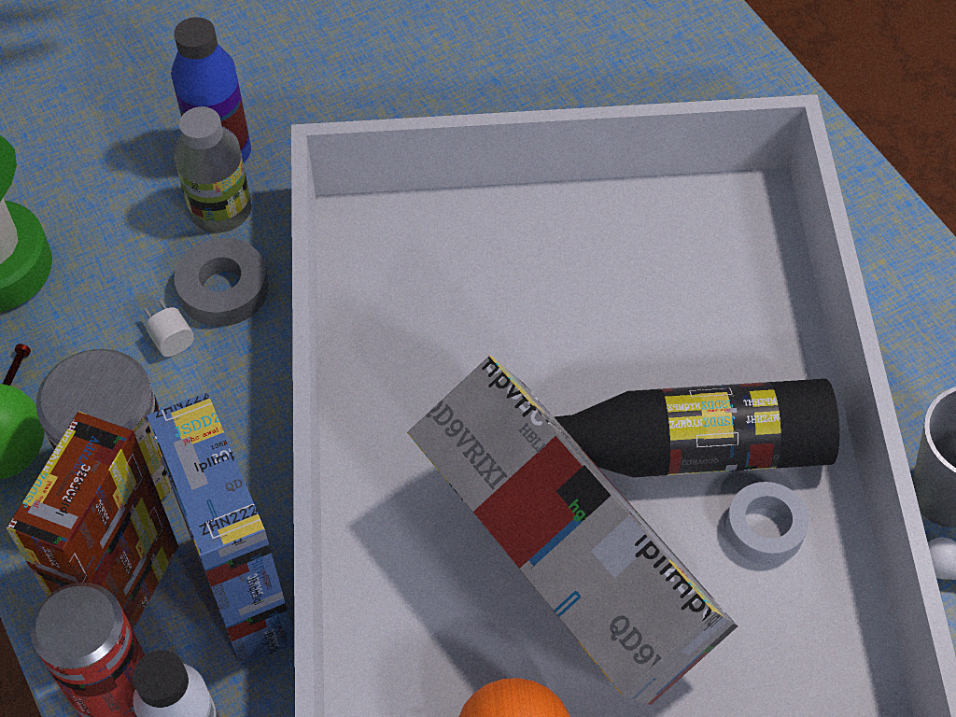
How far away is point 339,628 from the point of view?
1.03 m

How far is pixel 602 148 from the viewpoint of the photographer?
3.946 ft

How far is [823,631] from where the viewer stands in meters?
1.03

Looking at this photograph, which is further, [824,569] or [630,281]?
[630,281]

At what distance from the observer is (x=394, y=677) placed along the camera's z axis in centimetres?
101.3

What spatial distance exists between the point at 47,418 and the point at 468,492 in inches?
10.79

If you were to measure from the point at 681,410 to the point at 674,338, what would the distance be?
0.375 ft

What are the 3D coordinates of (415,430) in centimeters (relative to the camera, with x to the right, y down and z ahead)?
(-4.0, 4.7, 100.1)

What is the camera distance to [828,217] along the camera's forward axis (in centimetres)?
113.0

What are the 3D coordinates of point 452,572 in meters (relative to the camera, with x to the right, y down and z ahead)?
(-0.017, 0.145, 1.052)

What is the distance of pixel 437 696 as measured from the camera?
100.6 centimetres

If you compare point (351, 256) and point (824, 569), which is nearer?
point (824, 569)

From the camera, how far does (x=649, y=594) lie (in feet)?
3.01

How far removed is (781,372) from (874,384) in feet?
0.33

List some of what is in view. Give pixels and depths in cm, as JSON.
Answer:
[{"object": "plug", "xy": [169, 330], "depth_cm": 113.0}, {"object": "bottle", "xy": [710, 428], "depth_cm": 104.6}]

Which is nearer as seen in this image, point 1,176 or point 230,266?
point 1,176

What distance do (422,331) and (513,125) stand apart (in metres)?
0.17

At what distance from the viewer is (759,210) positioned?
1.22 metres
